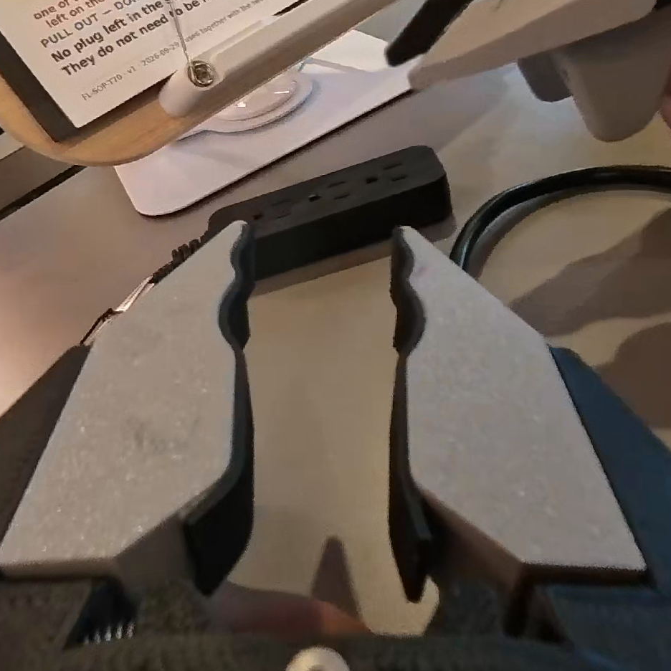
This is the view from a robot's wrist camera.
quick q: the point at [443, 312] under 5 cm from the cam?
no
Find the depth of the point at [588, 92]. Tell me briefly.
The z-distance from the camera to the point at [588, 92] is 16.7 cm.
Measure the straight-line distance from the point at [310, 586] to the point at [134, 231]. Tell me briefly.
As the crow flies, the point at [310, 586] to the point at [134, 231] is 24.4 cm.
